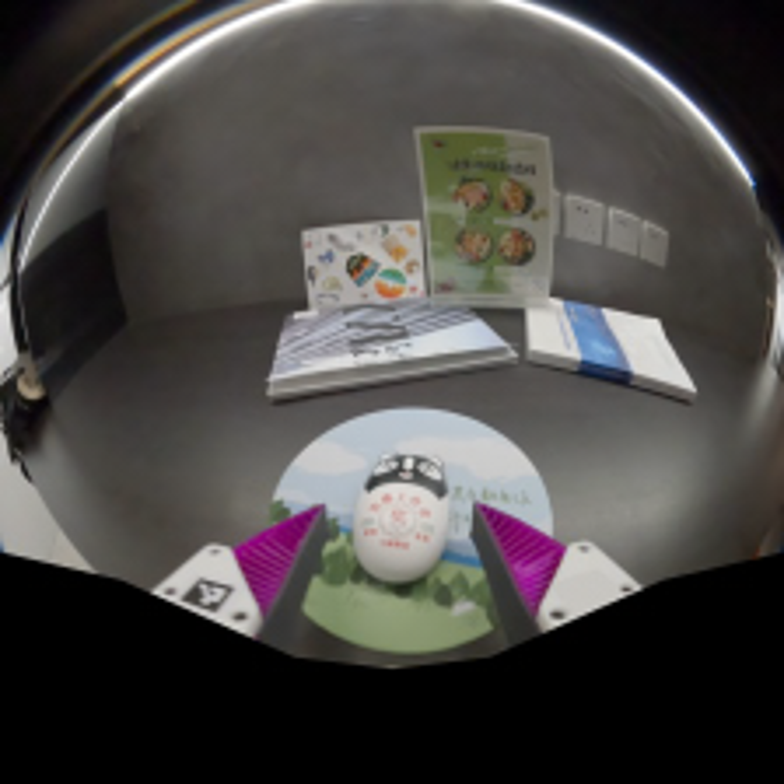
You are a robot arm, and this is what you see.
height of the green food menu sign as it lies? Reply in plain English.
As it sits, the green food menu sign is 31 centimetres tall.
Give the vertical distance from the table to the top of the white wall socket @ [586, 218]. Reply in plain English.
Measured up from the table, the highest point of the white wall socket @ [586, 218] is at 23 centimetres.
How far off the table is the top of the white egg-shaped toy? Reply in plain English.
Measured up from the table, the highest point of the white egg-shaped toy is at 4 centimetres.
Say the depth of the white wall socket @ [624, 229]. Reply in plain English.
From where the picture was taken, the white wall socket @ [624, 229] is about 41 centimetres away.
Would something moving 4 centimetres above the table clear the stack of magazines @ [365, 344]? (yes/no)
yes
